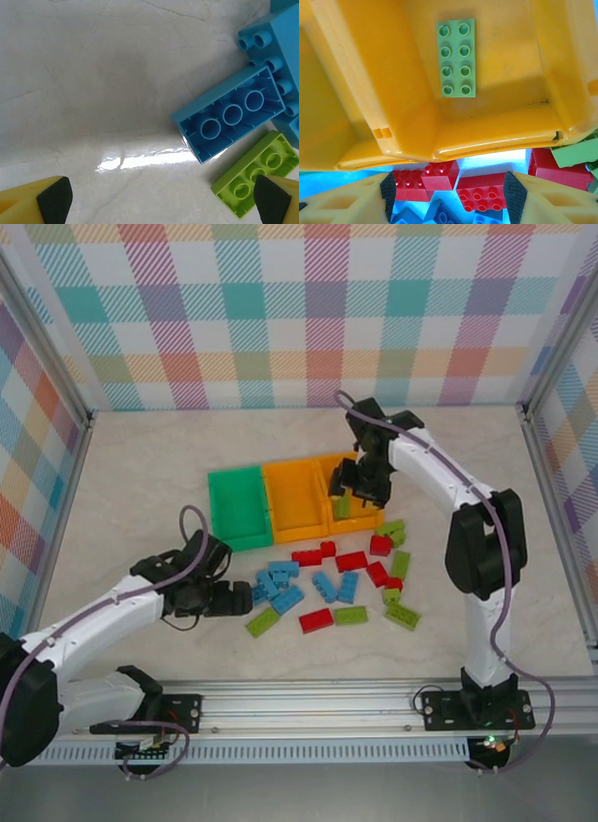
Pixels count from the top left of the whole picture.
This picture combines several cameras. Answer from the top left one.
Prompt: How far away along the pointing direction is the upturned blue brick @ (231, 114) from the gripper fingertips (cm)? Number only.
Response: 4.4

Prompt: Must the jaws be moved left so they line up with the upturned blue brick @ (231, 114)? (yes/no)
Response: no

